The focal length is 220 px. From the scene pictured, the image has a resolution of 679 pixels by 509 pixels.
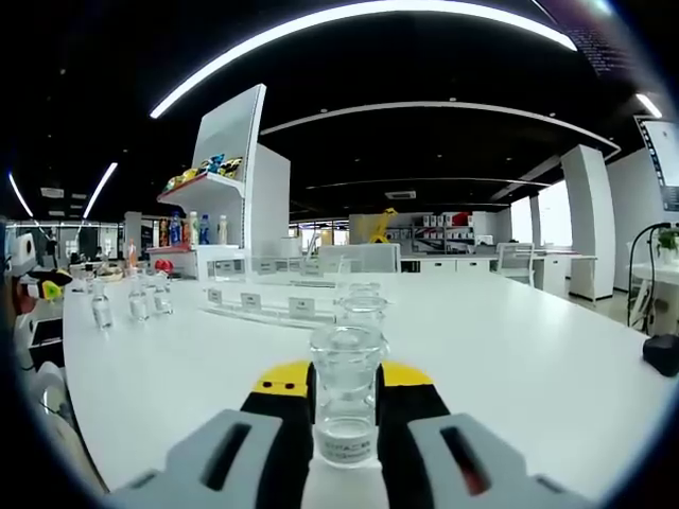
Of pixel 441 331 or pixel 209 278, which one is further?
pixel 209 278

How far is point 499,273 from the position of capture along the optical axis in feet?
6.767

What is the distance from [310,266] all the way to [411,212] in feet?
18.192

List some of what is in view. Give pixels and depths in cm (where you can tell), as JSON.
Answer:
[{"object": "clear reagent bottle", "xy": [345, 395]}, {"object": "labelled rack", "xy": [271, 304], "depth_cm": 39.1}, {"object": "white table", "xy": [509, 350], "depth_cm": 21.5}]

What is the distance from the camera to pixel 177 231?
100.2 centimetres

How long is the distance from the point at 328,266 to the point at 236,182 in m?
1.011

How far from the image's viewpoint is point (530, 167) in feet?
10.962

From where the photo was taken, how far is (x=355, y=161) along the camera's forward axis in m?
4.318

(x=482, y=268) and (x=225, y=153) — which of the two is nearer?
(x=225, y=153)

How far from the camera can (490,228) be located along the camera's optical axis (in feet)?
16.691

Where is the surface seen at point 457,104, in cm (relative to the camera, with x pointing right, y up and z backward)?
(137.7, 190.0, -209.8)

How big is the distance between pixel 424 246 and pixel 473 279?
4900 mm

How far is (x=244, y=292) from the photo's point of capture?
41.7cm

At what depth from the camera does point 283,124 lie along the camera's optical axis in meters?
2.804

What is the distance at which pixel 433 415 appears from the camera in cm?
5.7

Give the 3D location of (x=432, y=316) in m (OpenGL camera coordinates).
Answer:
(0.162, -0.119, -0.399)

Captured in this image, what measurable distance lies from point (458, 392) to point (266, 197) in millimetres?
3529

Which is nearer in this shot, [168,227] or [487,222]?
[168,227]
